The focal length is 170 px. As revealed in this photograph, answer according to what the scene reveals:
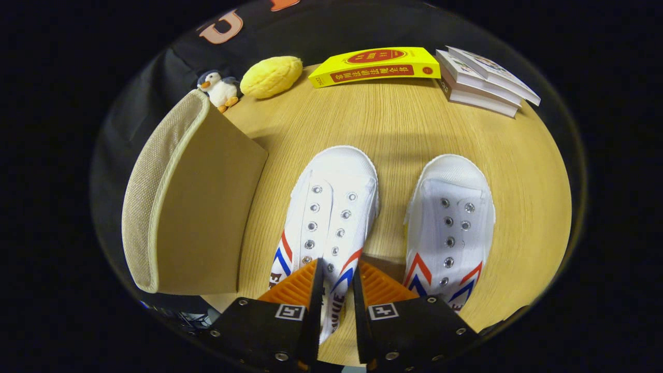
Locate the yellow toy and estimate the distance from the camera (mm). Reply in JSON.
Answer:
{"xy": [272, 76], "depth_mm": 284}

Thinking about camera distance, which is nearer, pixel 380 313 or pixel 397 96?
pixel 380 313

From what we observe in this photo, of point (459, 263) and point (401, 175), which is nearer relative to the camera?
point (459, 263)

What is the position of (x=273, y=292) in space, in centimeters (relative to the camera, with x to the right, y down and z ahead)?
(-4.0, 7.2, 8.4)

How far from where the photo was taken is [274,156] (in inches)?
10.09

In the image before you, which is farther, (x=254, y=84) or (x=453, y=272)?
(x=254, y=84)

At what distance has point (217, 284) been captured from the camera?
0.493ft

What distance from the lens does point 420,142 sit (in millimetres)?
195

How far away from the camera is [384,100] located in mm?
247

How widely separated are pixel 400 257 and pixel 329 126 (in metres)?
0.234

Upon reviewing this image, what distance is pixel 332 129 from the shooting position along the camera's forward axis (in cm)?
24.7

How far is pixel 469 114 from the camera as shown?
189mm

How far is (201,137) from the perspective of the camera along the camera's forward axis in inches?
5.30

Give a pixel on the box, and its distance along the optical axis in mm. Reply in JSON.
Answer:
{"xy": [194, 202], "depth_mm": 137}

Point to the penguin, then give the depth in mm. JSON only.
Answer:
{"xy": [220, 89], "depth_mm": 369}

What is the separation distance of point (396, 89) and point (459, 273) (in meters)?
0.337

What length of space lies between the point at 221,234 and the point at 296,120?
25.4 centimetres

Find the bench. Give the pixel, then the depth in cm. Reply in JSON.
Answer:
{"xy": [393, 119], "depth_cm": 22.4}

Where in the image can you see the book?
(375, 67)

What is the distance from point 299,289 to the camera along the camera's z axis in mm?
91

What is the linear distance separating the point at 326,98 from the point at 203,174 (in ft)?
0.900

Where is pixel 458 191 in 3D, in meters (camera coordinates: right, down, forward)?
(0.102, -0.001, 0.117)
